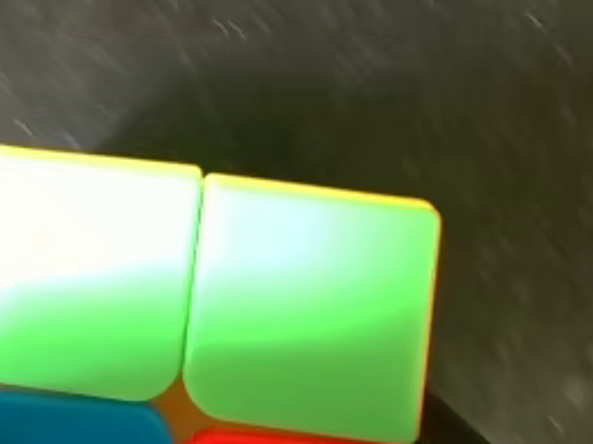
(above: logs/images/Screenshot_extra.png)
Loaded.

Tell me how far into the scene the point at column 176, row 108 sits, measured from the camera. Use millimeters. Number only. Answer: 127
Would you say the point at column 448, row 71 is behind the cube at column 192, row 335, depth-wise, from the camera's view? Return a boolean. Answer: True
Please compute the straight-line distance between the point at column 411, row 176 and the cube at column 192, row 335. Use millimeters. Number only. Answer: 63
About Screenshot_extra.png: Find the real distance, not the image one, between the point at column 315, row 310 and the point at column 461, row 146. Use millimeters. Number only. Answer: 61
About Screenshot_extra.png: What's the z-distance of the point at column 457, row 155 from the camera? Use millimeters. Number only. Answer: 132
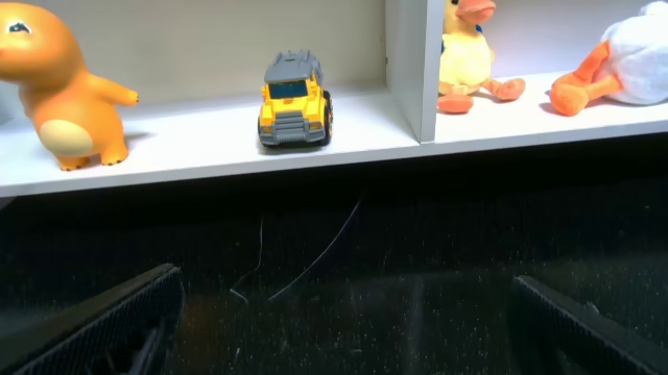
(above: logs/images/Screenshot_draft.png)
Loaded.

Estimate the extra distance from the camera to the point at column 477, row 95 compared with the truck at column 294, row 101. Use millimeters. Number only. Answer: 81
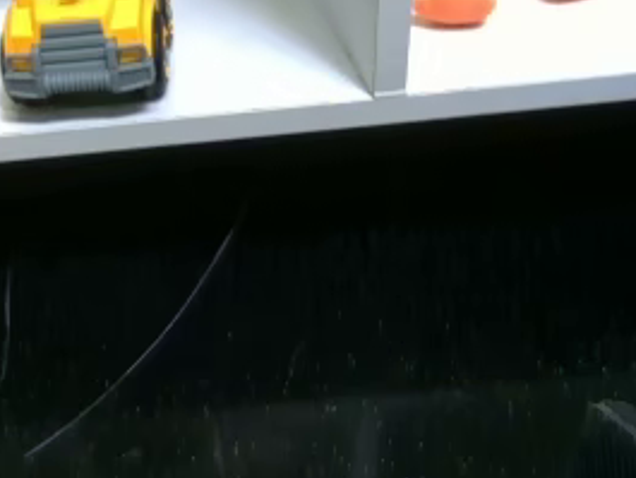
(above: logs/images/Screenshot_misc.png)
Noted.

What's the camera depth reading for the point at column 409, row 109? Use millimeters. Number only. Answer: 303
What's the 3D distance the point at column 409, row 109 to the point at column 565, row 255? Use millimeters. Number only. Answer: 114
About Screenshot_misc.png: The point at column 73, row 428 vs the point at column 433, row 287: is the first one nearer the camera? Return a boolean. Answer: True
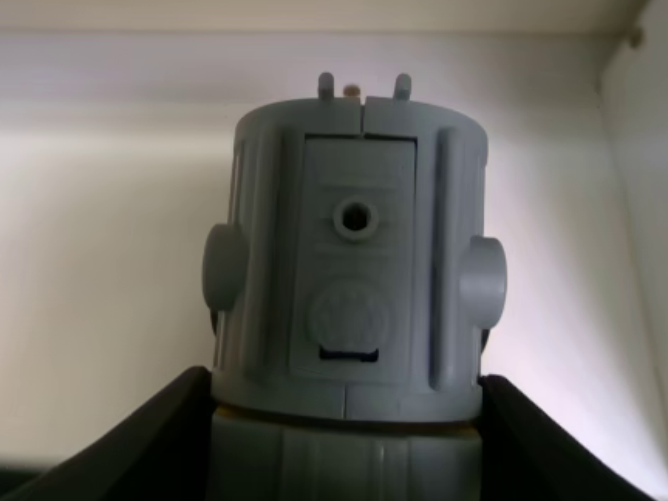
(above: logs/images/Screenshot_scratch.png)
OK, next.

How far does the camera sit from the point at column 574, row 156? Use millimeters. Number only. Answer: 207
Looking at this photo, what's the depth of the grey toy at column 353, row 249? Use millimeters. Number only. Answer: 79
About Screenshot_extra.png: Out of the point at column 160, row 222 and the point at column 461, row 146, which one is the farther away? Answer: point at column 461, row 146
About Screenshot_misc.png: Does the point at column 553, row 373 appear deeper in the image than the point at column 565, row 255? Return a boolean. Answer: False
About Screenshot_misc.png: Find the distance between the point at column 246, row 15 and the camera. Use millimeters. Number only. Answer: 364
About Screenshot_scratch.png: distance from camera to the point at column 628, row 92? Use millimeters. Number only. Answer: 199
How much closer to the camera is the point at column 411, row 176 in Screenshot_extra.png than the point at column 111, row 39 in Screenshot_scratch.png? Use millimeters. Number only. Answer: 106
